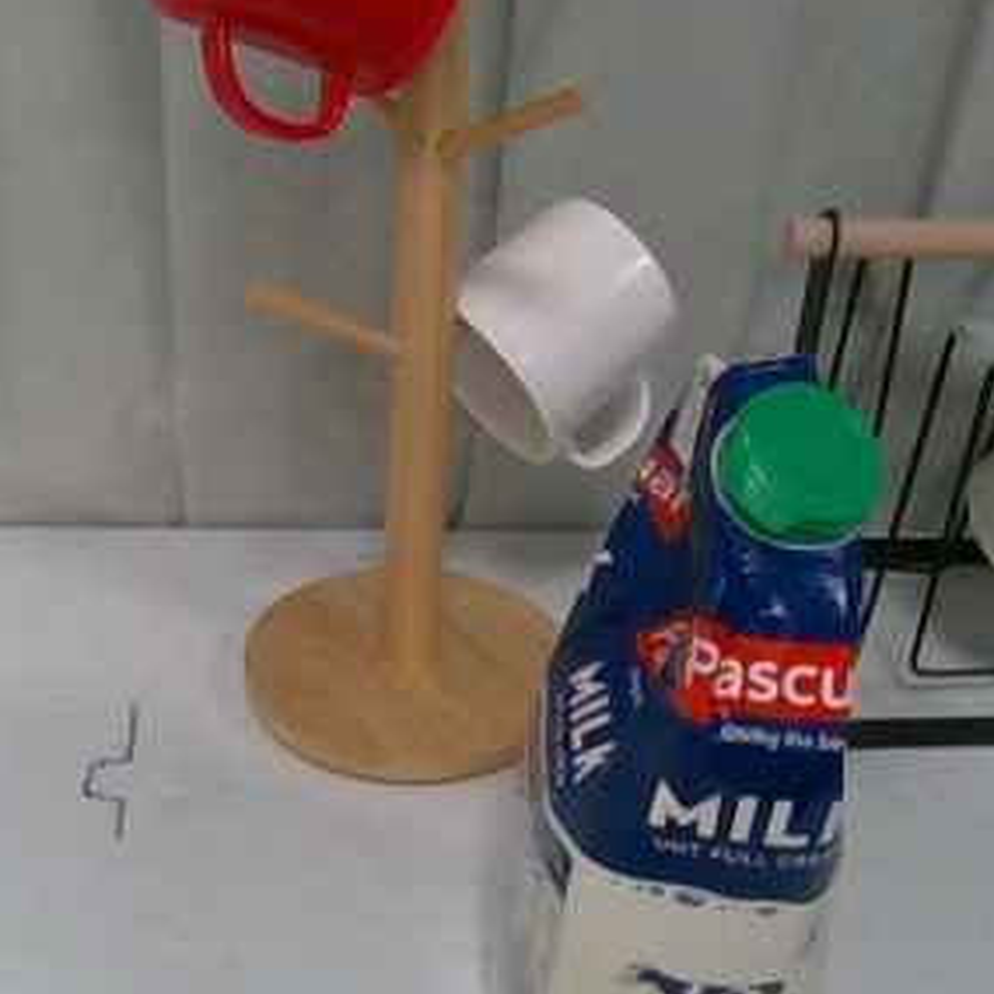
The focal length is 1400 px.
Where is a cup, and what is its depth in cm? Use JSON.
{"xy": [561, 309], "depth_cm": 46.4}
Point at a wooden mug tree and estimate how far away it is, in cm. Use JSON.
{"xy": [400, 670], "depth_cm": 52.4}
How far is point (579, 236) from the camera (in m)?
0.47
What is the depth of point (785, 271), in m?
0.55
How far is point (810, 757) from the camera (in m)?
0.27
